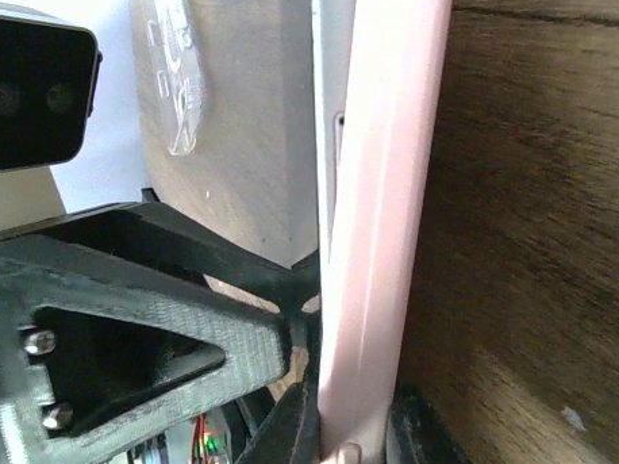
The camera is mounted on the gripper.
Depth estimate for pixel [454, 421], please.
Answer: It's roughly 12.2 centimetres from the lens.
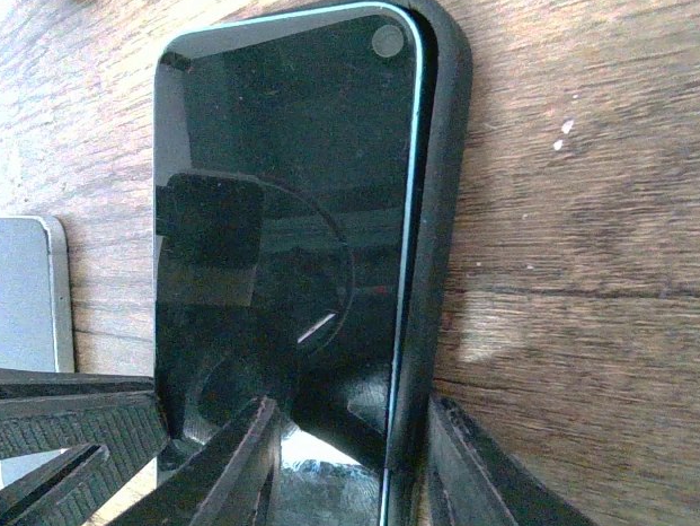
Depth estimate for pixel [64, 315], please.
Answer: It's roughly 18.7 centimetres from the lens.
